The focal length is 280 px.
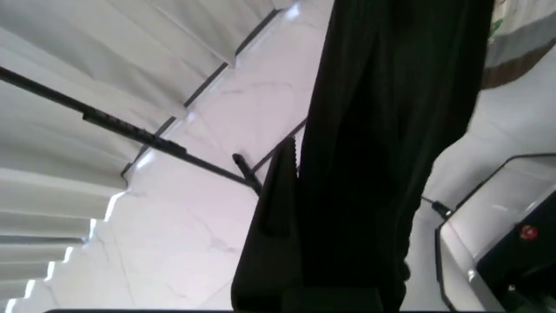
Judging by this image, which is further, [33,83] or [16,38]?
[16,38]

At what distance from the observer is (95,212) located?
153.2 cm

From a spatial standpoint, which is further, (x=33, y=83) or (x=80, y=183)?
(x=80, y=183)

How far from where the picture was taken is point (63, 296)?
1520mm

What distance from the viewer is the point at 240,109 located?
1.398 meters

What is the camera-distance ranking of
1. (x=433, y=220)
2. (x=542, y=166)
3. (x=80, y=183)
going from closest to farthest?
(x=542, y=166)
(x=433, y=220)
(x=80, y=183)

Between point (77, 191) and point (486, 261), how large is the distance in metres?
1.672

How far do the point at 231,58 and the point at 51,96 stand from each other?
1025 mm

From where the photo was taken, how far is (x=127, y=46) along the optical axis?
1.221 m

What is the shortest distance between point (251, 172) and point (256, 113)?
29.5 centimetres

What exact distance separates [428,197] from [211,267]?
0.890 metres

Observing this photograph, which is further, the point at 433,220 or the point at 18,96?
the point at 18,96

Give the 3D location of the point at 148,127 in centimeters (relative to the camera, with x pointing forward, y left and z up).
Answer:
(153.6, 68.6, 16.3)

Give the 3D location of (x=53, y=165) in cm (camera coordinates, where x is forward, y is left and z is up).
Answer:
(129.9, 102.6, -3.8)

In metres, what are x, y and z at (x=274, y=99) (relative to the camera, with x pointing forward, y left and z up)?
(1.325, 0.001, 0.270)

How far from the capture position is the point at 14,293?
1575 mm

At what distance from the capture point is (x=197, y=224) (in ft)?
4.273

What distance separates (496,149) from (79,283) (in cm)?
198.3

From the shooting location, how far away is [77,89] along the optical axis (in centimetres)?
117.0

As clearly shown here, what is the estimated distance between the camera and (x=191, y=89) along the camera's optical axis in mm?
1527

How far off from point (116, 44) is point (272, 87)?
690 millimetres

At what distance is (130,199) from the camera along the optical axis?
5.062ft

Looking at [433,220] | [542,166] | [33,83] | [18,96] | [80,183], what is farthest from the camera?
[80,183]
